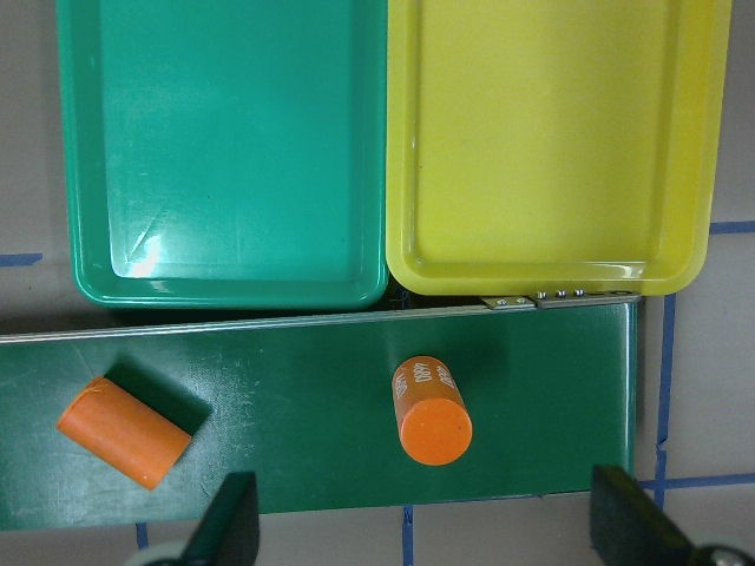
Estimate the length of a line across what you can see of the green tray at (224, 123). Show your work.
True span ≈ 24.8 cm
Opposite edges: (66, 154), (382, 154)
Span in pixels = 382 − 66 = 316 px
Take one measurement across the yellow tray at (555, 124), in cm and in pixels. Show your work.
True span ≈ 26.2 cm
Opposite edges: (388, 147), (716, 147)
Span in pixels = 716 − 388 = 328 px
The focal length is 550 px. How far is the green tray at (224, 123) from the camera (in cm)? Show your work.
Distance from the camera = focal length × true span ÷ span in pixels = 550 × 24.8 ÷ 316 = 43.2 cm
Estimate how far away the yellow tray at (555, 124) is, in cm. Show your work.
Distance from the camera = focal length × true span ÷ span in pixels = 550 × 26.2 ÷ 328 = 43.9 cm
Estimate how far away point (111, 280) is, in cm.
45.2
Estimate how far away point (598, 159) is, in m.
0.463
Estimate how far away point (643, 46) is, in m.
0.449
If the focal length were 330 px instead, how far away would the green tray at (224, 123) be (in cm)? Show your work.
Distance from the camera = focal length × true span ÷ span in pixels = 330 × 24.8 ÷ 316 = 25.9 cm
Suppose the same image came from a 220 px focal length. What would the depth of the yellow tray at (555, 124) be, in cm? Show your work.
Distance from the camera = focal length × true span ÷ span in pixels = 220 × 26.2 ÷ 328 = 17.6 cm
